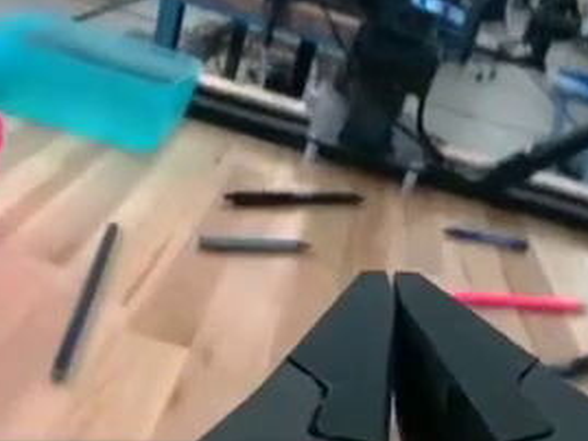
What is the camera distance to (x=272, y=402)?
66mm

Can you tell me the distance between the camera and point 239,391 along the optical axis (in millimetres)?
383

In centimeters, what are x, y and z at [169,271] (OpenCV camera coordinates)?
(-8.0, 3.3, 47.1)

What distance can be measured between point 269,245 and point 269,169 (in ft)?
0.529

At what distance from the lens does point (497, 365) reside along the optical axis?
7.2 centimetres

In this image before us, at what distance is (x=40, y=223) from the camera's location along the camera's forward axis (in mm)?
484

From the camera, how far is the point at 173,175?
607 millimetres

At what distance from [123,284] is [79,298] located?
0.031 meters

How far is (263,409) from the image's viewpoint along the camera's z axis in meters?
0.065

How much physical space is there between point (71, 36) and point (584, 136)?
1.710 ft

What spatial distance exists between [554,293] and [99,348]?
1.254ft

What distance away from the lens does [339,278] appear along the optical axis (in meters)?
0.521

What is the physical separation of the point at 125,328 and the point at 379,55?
409 mm

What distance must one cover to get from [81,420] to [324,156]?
0.451 m

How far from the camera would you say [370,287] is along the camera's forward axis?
9.7 cm

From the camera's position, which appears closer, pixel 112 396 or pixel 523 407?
pixel 523 407

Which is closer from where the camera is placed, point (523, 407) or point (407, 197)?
point (523, 407)

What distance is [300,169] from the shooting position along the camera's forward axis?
69.9cm

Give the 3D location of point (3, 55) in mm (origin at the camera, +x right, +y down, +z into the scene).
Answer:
(-249, -143, 617)

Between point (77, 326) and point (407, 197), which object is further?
point (407, 197)

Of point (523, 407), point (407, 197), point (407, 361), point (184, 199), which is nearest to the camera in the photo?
point (523, 407)

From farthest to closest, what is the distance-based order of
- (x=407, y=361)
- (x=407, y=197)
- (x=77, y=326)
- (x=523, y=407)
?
(x=407, y=197) → (x=77, y=326) → (x=407, y=361) → (x=523, y=407)

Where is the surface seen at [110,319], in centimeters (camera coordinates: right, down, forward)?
(-10.3, 5.6, 41.0)
